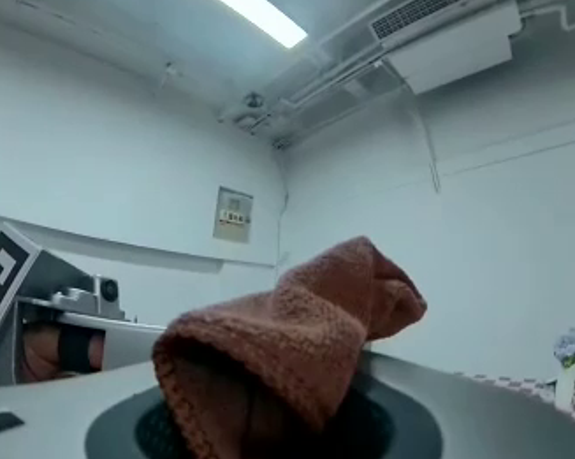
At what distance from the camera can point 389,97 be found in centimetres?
228.3

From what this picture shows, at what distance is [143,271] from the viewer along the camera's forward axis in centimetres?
207.2

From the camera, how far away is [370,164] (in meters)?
2.380

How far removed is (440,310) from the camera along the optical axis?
172.6cm

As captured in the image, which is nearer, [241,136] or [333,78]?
[333,78]

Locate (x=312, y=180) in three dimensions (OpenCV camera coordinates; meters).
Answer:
(0.277, -0.545, 2.891)

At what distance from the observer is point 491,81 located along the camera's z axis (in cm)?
164.7

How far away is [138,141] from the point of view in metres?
2.035

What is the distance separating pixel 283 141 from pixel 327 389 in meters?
3.328

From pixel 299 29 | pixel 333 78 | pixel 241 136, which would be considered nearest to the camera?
pixel 299 29

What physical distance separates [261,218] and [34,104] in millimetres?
2427

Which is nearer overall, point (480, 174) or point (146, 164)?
point (480, 174)

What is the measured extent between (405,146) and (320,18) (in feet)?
4.259

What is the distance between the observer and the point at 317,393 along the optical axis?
69 millimetres

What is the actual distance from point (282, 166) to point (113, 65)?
7.122 ft

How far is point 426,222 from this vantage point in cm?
192.7

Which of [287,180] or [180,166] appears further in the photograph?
[287,180]

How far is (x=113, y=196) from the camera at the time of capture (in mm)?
1888

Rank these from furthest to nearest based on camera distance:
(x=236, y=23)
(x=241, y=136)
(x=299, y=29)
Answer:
(x=241, y=136), (x=236, y=23), (x=299, y=29)

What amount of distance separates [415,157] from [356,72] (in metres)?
0.903

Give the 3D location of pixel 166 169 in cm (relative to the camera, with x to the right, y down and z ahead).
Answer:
(-110.6, -53.4, 221.7)

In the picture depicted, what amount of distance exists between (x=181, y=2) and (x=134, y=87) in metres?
0.911

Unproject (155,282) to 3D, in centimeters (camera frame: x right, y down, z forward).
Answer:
(-114.2, 47.8, 214.3)
